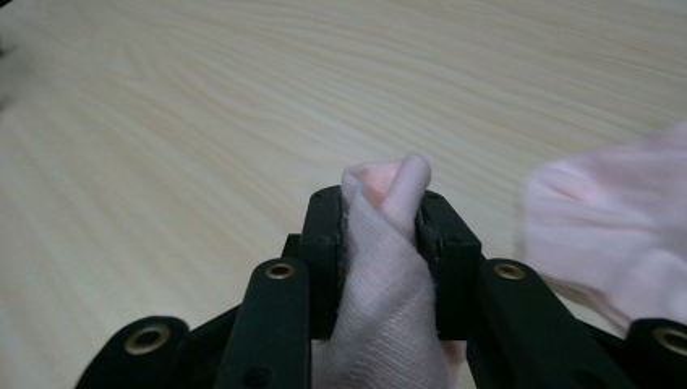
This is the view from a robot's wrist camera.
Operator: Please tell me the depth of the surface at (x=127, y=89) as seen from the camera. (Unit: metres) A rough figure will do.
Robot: approximately 0.30 meters
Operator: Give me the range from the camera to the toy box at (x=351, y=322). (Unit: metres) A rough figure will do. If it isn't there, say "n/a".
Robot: n/a
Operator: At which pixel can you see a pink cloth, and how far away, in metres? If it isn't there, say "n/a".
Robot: (x=381, y=261), 0.08 meters
